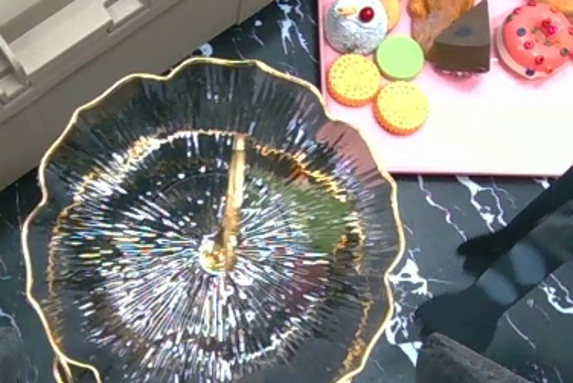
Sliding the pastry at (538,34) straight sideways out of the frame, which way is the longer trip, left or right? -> left
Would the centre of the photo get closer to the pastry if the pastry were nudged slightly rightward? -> no
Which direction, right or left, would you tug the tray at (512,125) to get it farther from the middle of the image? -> right
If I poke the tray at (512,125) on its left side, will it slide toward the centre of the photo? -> no
